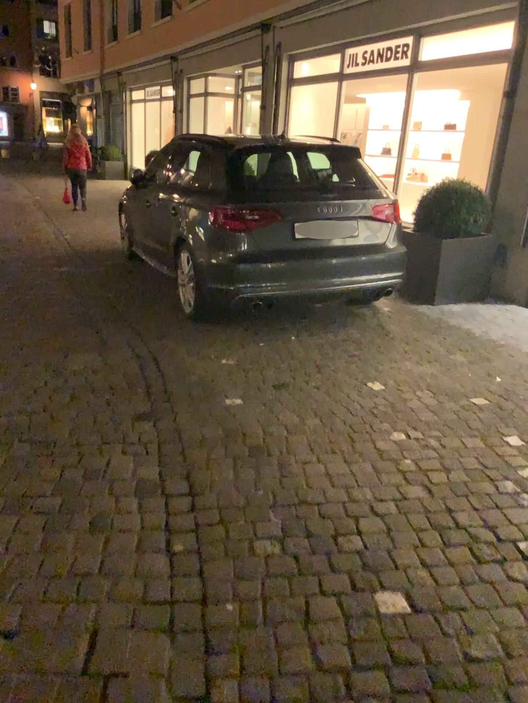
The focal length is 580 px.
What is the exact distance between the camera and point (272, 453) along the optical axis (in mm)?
2684

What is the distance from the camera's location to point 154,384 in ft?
11.1

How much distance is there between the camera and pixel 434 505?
7.56ft

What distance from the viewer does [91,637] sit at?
5.39 feet

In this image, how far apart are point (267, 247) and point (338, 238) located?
54 centimetres

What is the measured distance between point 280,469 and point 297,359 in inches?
53.1

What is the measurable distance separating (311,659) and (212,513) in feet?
2.41

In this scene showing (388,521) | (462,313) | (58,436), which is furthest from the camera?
(462,313)

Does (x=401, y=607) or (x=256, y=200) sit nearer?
(x=401, y=607)

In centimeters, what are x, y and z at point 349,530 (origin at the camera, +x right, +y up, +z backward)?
(32, -69, -215)

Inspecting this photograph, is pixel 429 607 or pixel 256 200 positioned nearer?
pixel 429 607

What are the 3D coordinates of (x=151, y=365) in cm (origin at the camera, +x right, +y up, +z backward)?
(-70, -13, -366)

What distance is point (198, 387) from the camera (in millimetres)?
3369

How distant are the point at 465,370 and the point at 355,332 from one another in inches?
36.1

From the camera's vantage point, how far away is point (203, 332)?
14.1 ft

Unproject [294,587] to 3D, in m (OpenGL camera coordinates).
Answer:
(0.10, -0.78, -1.86)

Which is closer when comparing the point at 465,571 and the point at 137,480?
the point at 465,571

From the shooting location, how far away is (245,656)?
1614 millimetres

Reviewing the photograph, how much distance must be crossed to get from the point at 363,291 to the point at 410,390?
1181mm

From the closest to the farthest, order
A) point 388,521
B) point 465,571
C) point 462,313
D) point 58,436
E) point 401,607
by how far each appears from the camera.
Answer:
point 401,607
point 465,571
point 388,521
point 58,436
point 462,313

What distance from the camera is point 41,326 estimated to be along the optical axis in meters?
4.25

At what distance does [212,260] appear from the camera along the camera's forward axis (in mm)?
4113

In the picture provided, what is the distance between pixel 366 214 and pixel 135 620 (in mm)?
3344
